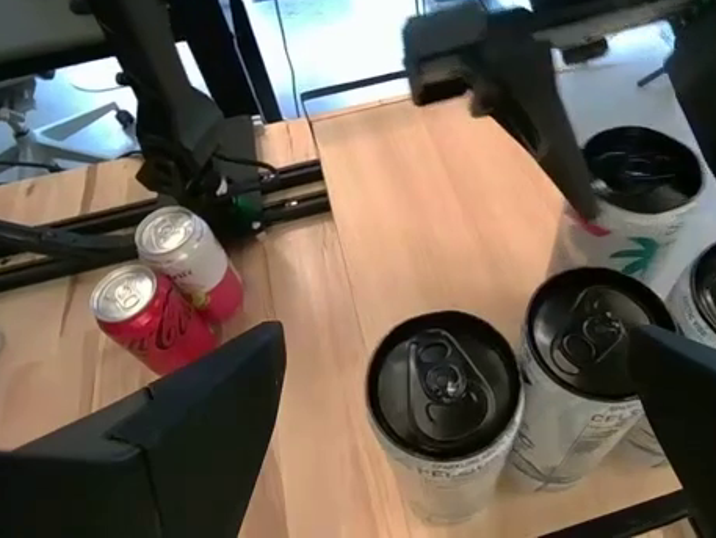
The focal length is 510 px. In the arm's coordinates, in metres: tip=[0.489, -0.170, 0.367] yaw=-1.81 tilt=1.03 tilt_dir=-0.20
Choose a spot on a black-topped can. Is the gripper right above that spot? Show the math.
Black-topped can: pixel (445, 399)
Going straight down, the gripper lands at: (468, 447)
Gap right in the picture ≈ -0.007 m
Gap up in the picture ≈ 0.015 m
Picture right, in the arm's axes = (cos(yaw), sin(yaw)) = (cos(-1.81), sin(-1.81)) = (-0.237, -0.972)
Picture up, in the arm's axes = (-sin(yaw), cos(yaw)) = (0.972, -0.237)
Move = gap right × picture right + gap up × picture up = -0.007 × (-0.237, -0.972) + 0.015 × (0.972, -0.237) = (0.016, 0.003) m
Target = tip + move = (0.489, -0.170) + (0.016, 0.003) = (0.505, -0.167) m
Length of the move = √(0.016² + 0.003²) = 0.016 m
Lined up (within 0.02 m)? 0.016 < 0.02, so yes
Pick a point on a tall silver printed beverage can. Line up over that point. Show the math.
Tall silver printed beverage can: pixel (591, 303)
Going straight down, the gripper lands at: (468, 447)
Gap right in the picture ≈ 0.049 m
Gap up in the picture ≈ 0.050 m
Picture right, in the arm's axes = (cos(yaw), sin(yaw)) = (cos(-1.81), sin(-1.81)) = (-0.237, -0.972)
Picture up, in the arm's axes = (-sin(yaw), cos(yaw)) = (0.972, -0.237)
Move = gap right × picture right + gap up × picture up = 0.049 × (-0.237, -0.972) + 0.050 × (0.972, -0.237) = (0.037, -0.059) m
Target = tip + move = (0.489, -0.170) + (0.037, -0.059) = (0.526, -0.229) m
Length of the move = √(0.037² + (-0.059)²) = 0.070 m
Lined up before the move (within 0.02 m)? 0.070 ≥ 0.02, so no
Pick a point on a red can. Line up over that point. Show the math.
Red can: pixel (149, 319)
Going straight down, the gripper lands at: (468, 447)
Gap right in the picture ≈ -0.254 m
Gap up in the picture ≈ 0.164 m
Picture right, in the arm's axes = (cos(yaw), sin(yaw)) = (cos(-1.81), sin(-1.81)) = (-0.237, -0.972)
Picture up, in the arm's axes = (-sin(yaw), cos(yaw)) = (0.972, -0.237)
Move = gap right × picture right + gap up × picture up = -0.254 × (-0.237, -0.972) + 0.164 × (0.972, -0.237) = (0.220, 0.208) m
Target = tip + move = (0.489, -0.170) + (0.220, 0.208) = (0.709, 0.038) m
Length of the move = √(0.220² + 0.208²) = 0.303 m
Lined up before the move (within 0.02 m)? 0.303 ≥ 0.02, so no
